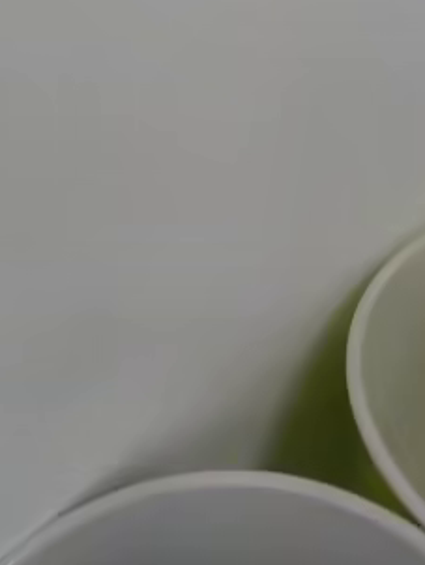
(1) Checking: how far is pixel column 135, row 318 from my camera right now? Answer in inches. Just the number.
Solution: 9.9
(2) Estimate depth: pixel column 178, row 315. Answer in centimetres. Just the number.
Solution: 26.5
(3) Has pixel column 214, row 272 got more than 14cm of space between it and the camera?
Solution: Yes.
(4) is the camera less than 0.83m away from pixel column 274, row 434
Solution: Yes.
